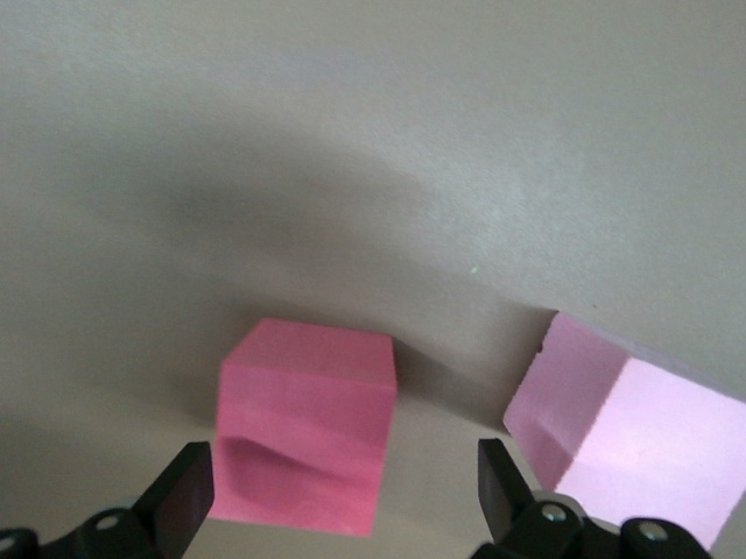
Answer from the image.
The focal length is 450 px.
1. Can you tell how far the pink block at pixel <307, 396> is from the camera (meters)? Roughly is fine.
approximately 0.15 meters
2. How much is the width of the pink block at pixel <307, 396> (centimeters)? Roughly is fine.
approximately 6 centimeters
